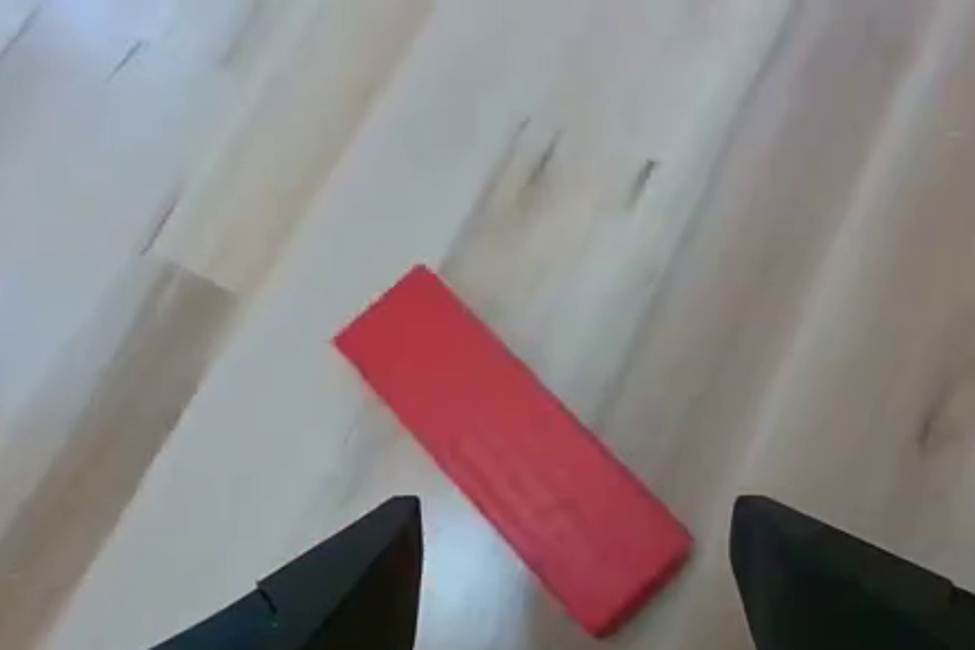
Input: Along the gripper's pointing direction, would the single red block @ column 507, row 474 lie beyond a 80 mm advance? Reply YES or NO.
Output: NO
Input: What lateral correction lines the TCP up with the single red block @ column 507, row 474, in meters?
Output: left by 0.011
